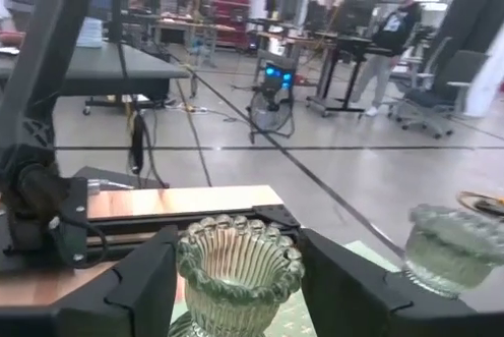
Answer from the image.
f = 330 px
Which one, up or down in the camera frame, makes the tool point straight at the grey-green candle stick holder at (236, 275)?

down

